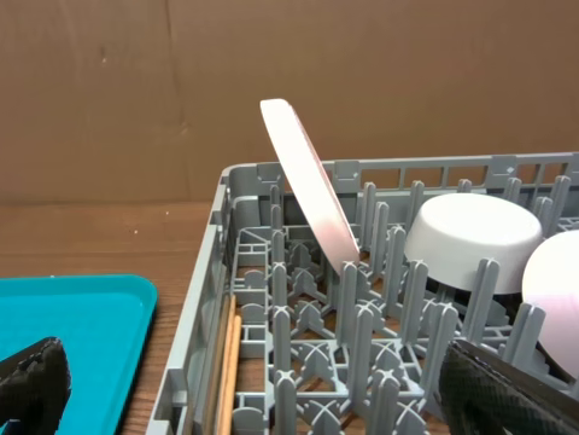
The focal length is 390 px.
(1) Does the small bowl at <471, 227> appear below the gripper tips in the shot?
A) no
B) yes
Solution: A) no
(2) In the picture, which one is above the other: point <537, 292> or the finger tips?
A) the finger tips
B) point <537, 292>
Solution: B) point <537, 292>
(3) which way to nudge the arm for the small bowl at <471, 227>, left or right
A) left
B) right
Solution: B) right
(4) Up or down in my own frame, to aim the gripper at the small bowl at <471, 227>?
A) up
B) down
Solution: B) down
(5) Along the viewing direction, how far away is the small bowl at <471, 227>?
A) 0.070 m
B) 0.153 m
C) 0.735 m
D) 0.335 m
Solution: D) 0.335 m
